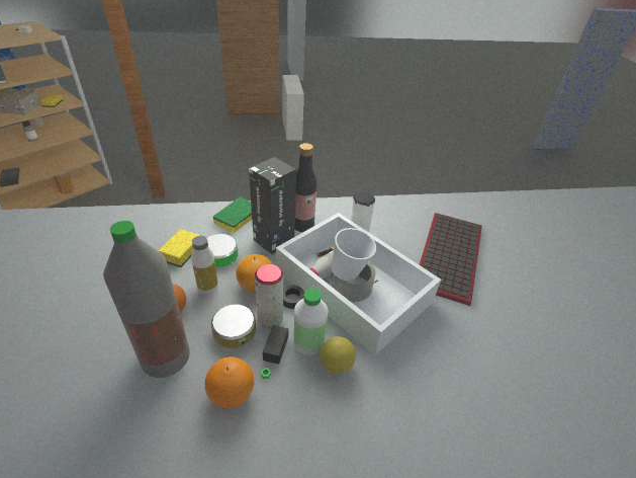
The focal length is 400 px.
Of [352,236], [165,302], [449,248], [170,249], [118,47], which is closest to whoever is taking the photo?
[165,302]

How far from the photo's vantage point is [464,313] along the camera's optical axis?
86.9 cm

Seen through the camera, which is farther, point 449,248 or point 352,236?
point 449,248

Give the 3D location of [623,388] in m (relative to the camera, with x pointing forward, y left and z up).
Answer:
(0.753, -0.577, -0.282)

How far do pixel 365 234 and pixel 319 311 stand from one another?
0.703 ft

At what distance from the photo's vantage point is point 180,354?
2.333 ft

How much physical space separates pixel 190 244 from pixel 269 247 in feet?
0.601

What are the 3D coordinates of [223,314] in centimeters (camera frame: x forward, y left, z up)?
(78.6, 18.5, -14.8)

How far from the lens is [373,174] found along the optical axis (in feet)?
8.065

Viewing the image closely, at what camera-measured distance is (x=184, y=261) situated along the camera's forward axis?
93.0 centimetres

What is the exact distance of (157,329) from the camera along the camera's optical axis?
634 millimetres

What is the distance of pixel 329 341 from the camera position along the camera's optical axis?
2.374 ft

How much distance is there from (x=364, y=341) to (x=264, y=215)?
0.358 meters

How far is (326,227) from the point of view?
0.966 meters

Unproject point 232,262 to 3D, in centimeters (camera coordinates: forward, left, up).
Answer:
(93.9, 20.1, -5.6)

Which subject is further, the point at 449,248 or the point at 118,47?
the point at 118,47

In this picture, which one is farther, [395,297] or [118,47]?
[118,47]

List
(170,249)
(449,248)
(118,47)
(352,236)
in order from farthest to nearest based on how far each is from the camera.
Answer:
1. (118,47)
2. (449,248)
3. (170,249)
4. (352,236)

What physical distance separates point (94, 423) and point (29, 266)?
1.461 ft

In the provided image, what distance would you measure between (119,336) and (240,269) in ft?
0.856

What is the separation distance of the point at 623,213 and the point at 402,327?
87.7 cm

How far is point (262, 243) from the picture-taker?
0.981 metres

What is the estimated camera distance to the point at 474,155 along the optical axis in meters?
2.725
